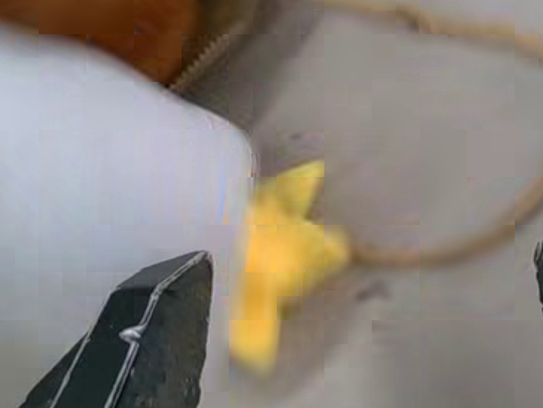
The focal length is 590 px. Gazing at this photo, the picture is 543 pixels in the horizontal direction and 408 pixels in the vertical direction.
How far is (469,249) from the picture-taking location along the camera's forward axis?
13.1 centimetres

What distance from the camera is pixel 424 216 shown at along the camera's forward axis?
14.3cm

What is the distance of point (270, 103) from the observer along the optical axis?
0.624ft

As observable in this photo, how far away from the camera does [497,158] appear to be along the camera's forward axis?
13.9 centimetres

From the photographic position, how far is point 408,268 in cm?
13.8

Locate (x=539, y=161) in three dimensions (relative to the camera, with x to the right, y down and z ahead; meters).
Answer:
(0.063, -0.010, 0.132)

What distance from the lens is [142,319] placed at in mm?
71

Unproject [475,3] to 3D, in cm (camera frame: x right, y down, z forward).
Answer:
(5.9, -5.8, 16.5)

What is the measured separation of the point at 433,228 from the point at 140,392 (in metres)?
0.09

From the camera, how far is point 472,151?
14.4cm

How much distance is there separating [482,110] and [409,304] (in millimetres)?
55

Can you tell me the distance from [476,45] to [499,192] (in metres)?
0.05

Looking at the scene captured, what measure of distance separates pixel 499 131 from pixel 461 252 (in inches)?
1.32

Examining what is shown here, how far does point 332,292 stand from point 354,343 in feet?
0.05

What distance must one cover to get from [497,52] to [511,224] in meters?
0.05

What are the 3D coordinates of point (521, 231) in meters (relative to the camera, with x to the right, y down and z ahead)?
(0.055, 0.006, 0.126)

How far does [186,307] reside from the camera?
85 mm

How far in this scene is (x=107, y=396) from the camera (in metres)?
0.06
